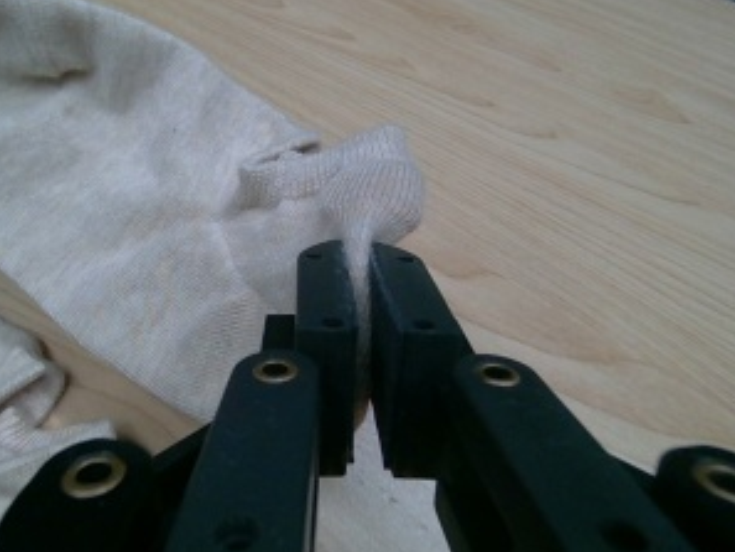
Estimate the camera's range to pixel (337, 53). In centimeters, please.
27.5 centimeters.

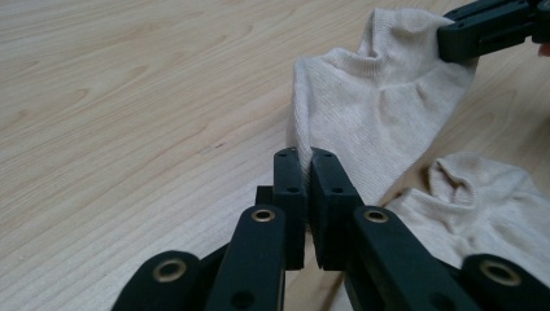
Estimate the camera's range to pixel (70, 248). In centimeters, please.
14.5 centimeters.

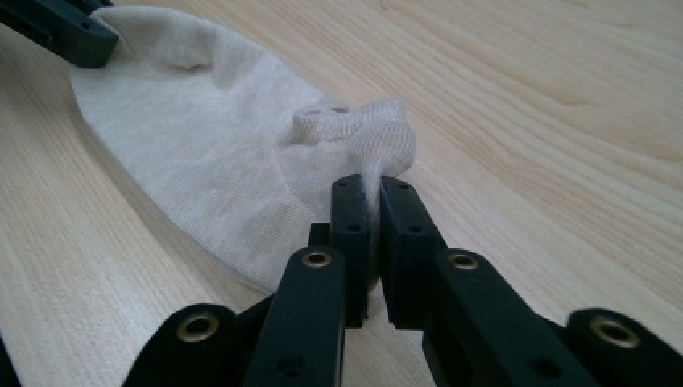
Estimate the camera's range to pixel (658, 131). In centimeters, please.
18.1 centimeters.

